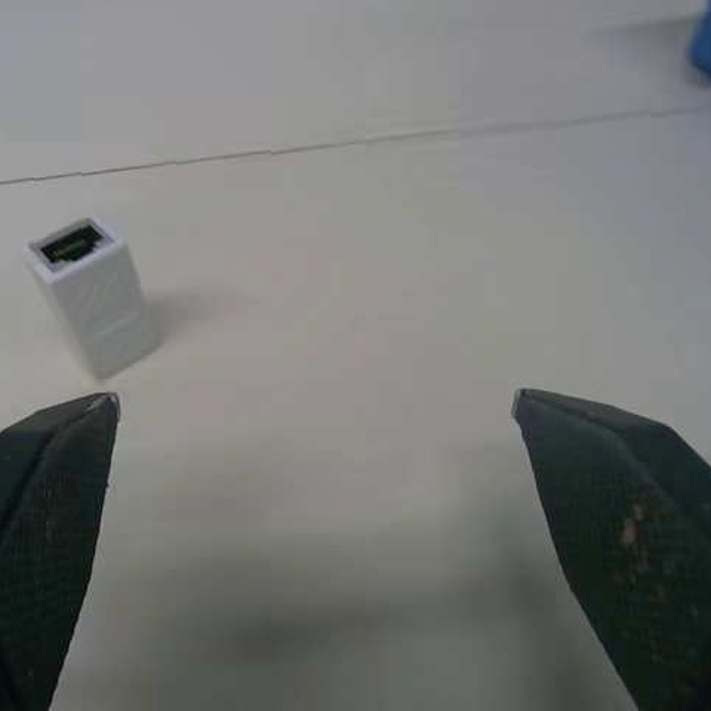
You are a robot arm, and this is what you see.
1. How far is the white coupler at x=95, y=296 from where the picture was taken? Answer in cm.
It's roughly 14.3 cm from the lens.
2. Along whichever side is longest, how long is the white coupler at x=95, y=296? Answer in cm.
Probably 3.9 cm.
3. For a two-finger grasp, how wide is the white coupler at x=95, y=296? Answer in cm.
Probably around 2.2 cm.
